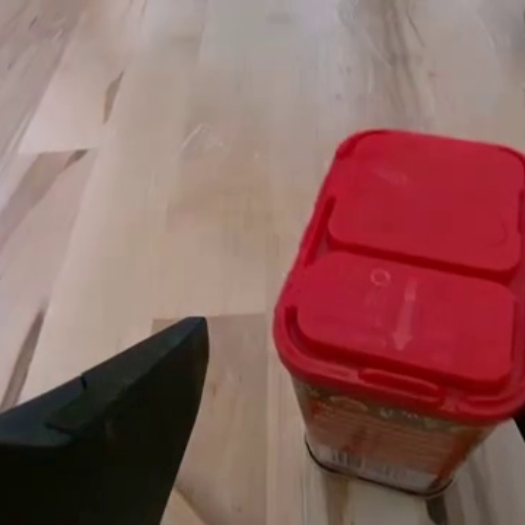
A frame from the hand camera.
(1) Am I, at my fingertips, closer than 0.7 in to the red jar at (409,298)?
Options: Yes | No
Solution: No
